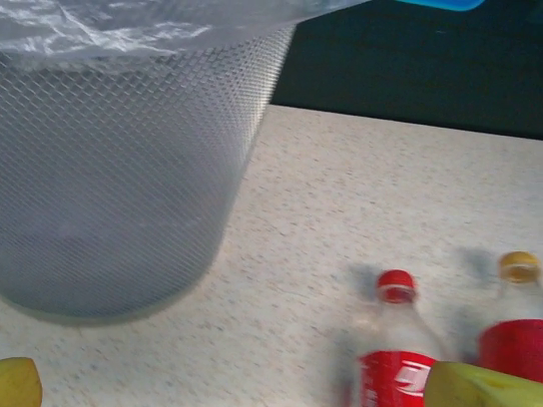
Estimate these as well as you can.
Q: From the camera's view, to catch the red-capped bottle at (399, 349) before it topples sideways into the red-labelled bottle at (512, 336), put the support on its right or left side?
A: Right.
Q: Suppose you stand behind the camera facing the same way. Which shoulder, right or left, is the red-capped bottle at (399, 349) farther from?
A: Left.
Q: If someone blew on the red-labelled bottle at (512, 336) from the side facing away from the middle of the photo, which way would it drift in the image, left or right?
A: Left.
